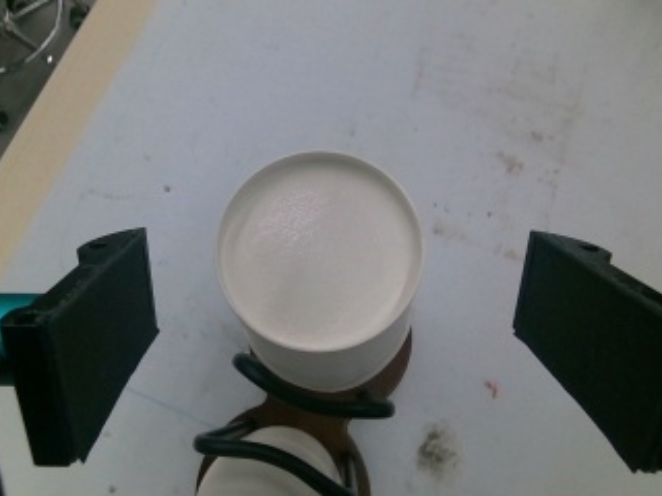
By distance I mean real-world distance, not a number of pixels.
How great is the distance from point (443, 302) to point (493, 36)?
0.223m

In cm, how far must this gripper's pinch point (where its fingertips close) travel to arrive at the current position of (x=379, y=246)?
1.5

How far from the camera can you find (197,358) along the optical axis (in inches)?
11.91

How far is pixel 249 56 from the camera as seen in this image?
36.8cm

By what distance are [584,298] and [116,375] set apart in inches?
3.53

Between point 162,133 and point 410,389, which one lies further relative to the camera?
point 162,133

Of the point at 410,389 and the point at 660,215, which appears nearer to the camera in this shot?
the point at 410,389

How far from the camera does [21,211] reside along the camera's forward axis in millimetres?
345

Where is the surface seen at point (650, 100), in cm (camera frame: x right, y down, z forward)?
(23.9, -11.1, 35.6)

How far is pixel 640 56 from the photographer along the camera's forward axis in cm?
36.6

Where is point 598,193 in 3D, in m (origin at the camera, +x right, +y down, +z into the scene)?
(0.190, -0.039, 0.335)

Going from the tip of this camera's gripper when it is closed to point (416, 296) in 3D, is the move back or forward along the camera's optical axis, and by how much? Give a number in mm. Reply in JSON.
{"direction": "forward", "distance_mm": 201}

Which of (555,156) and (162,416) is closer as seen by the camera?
(162,416)

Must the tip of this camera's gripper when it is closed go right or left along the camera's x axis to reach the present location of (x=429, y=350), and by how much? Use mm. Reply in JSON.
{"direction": "right", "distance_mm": 65}

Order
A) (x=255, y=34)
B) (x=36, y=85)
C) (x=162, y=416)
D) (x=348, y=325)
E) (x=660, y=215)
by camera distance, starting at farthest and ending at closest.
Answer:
(x=36, y=85) > (x=255, y=34) > (x=660, y=215) > (x=162, y=416) > (x=348, y=325)

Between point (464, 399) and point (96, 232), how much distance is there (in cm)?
28.7

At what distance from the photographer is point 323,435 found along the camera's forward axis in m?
0.278

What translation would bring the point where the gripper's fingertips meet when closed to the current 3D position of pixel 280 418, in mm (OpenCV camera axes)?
(-32, 101, 168)

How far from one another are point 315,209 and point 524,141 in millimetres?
279

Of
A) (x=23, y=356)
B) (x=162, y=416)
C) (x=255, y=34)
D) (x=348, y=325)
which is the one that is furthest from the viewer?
(x=255, y=34)

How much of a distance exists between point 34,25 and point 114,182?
3.561ft

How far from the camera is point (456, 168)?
0.341m

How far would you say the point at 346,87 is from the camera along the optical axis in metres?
0.360

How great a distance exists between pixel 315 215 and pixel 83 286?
6.2 cm

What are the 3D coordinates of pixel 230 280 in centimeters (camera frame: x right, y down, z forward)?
(-2.6, 0.8, 11.4)

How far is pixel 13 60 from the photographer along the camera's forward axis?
1.067m

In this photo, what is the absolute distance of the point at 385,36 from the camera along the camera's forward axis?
14.69 inches
